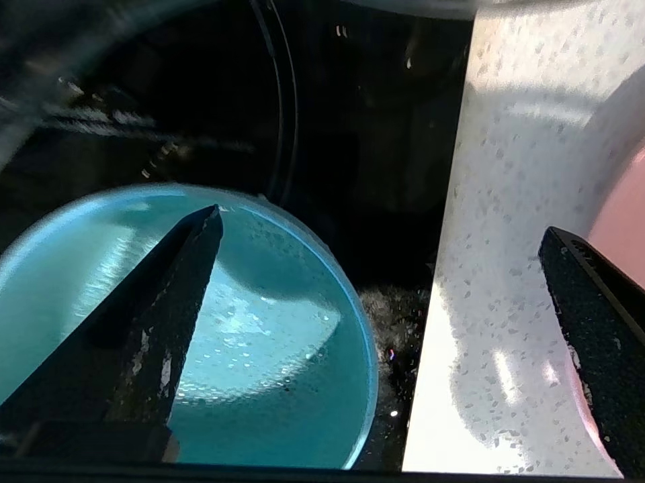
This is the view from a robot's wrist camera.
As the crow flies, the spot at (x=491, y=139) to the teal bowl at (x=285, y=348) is 0.114 metres.
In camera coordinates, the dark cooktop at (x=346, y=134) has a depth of 0.165 metres.
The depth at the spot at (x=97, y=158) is 0.166 metres.
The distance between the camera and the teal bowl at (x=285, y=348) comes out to 0.173 metres.
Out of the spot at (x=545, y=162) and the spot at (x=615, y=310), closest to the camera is the spot at (x=615, y=310).
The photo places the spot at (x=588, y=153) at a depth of 0.166 metres.
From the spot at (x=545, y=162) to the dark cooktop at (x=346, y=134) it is 0.078 metres.
